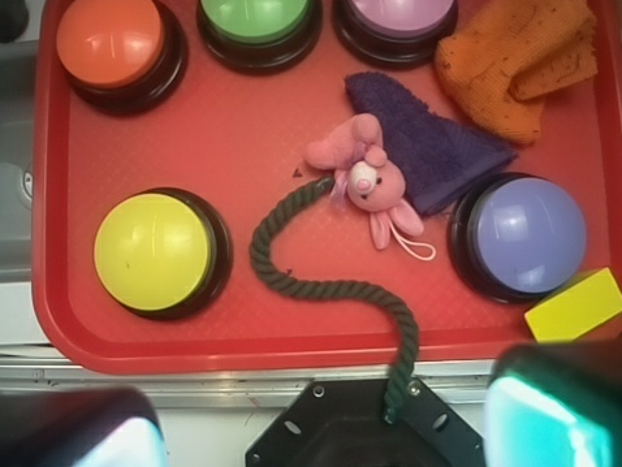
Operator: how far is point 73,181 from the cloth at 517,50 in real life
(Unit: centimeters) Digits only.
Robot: 30.0
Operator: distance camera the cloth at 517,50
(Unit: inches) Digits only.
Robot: 10.1
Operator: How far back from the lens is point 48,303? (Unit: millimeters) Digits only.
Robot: 275
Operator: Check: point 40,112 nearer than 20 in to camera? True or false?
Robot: True.
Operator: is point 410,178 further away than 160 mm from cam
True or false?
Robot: True.
